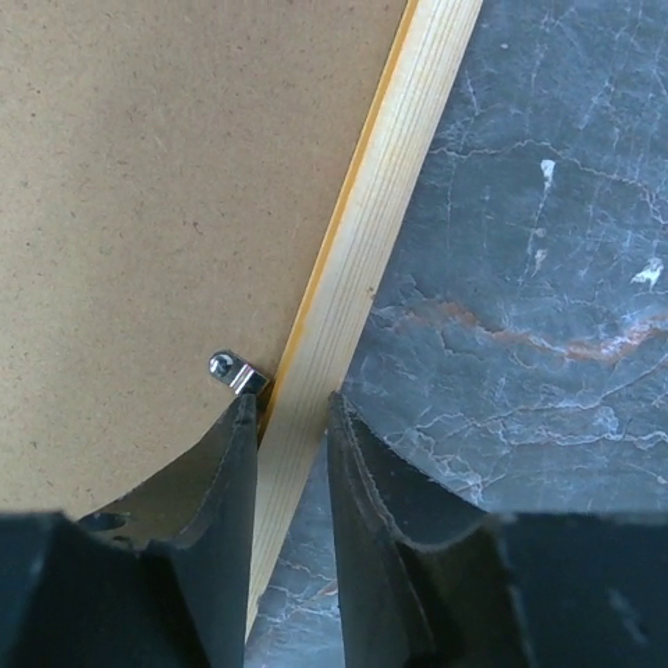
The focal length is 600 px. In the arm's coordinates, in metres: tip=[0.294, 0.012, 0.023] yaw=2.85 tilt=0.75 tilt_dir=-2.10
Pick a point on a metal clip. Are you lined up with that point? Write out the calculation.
Metal clip: at (228, 368)
Where the gripper would land if it went straight down: (290, 402)
Error right in the image ≈ -0.013 m
Error up in the image ≈ 0.006 m
Image right, in the arm's axes = (cos(yaw), sin(yaw)) = (cos(2.85), sin(2.85)) = (-0.958, 0.287)
Image up, in the arm's axes = (-sin(yaw), cos(yaw)) = (-0.287, -0.958)
Move = error right · image right + error up · image up = -0.013 · (-0.958, 0.287) + 0.006 · (-0.287, -0.958) = (0.011, -0.009) m
Target = tip + move = (0.294, 0.012) + (0.011, -0.009) = (0.305, 0.003) m
Length of the move = √(0.011² + (-0.009)²) = 0.014 m
Lined up (within 0.02 m)? 0.014 < 0.02, so yes
